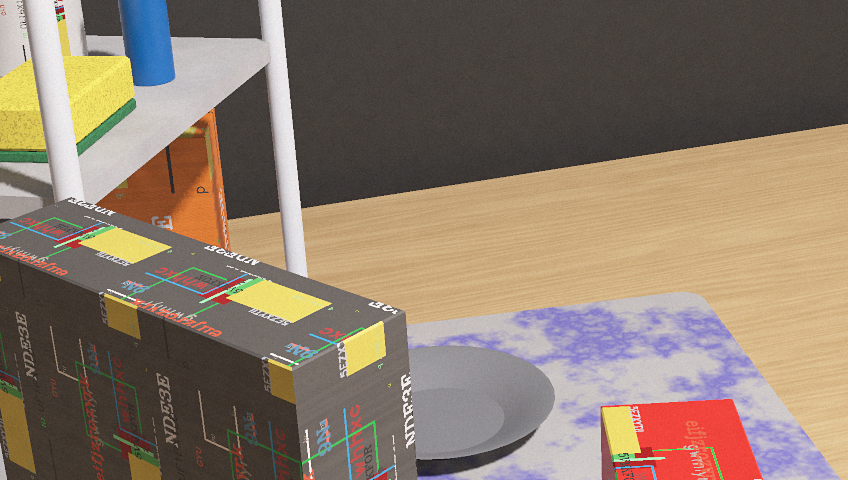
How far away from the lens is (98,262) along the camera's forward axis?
603 millimetres

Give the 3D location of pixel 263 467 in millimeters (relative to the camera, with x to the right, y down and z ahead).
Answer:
(-55, 78, 542)

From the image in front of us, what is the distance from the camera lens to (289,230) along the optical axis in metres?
1.05

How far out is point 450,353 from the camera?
3.676ft

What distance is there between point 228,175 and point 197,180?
1.139 feet

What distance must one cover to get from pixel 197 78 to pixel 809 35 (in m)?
0.82

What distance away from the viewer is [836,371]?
1.10 meters

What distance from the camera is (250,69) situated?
976mm

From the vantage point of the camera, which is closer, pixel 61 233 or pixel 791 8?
pixel 61 233

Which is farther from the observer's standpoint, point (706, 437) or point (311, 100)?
point (311, 100)

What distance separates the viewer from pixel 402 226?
139.1cm

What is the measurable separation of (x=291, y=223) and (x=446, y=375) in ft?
0.52

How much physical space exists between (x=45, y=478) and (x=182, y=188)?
480mm

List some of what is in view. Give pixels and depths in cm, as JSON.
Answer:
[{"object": "sponge", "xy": [89, 99], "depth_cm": 83.1}]

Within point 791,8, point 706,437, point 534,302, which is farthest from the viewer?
point 791,8

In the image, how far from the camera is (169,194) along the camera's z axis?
1117 millimetres

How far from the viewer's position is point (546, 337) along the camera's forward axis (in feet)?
3.85

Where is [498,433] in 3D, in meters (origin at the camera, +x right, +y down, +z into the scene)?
(0.049, 0.127, 1.037)
